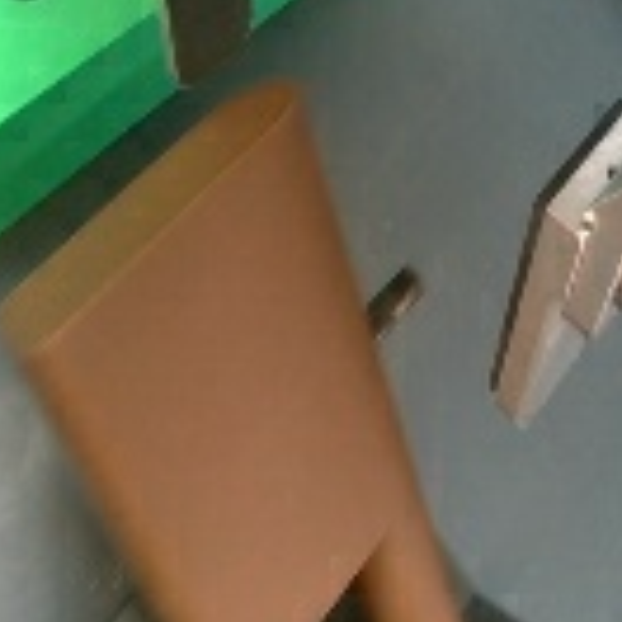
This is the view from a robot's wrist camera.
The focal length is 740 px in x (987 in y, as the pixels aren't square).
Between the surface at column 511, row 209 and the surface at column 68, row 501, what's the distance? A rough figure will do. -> ~18 cm
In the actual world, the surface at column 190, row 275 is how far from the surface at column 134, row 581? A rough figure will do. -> ~11 cm
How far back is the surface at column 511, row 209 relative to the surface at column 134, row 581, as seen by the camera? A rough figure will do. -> ~7 cm
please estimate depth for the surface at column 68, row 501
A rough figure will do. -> ~21 cm
